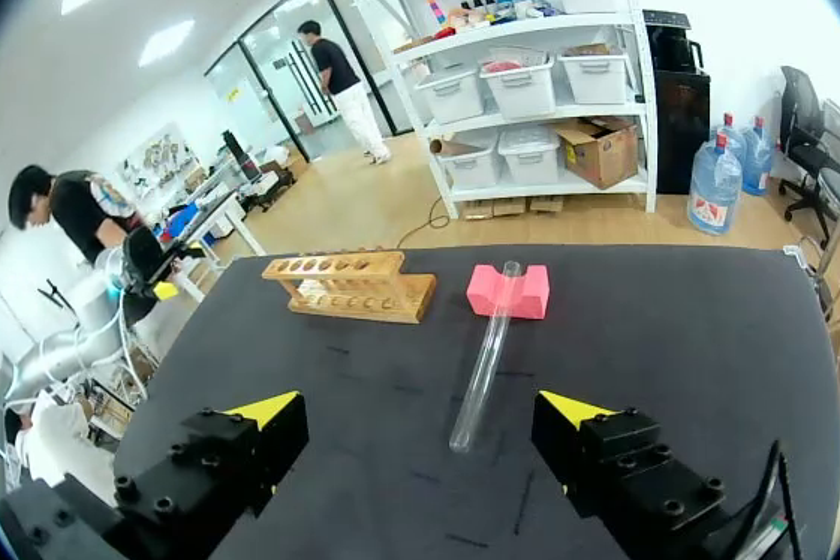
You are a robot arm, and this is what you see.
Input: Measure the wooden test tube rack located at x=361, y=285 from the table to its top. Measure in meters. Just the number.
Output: 0.086
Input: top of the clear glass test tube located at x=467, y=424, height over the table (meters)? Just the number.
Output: 0.035
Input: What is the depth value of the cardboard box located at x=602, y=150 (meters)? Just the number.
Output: 1.162
